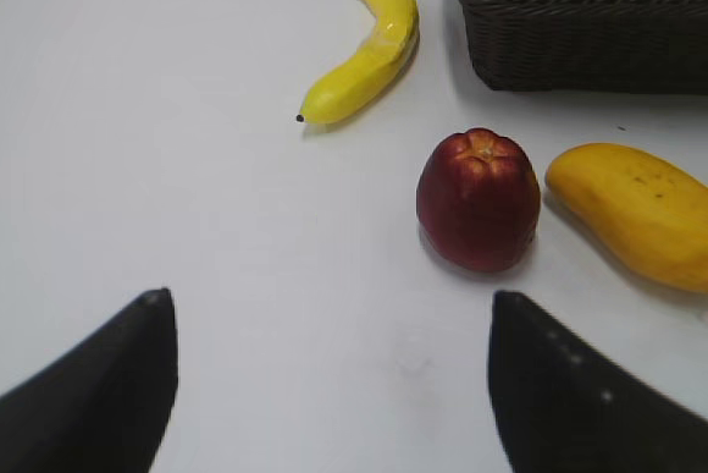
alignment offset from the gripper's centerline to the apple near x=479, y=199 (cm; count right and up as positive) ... (+8.3, -5.6)
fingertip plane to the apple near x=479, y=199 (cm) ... 19.3
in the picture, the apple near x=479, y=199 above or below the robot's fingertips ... above
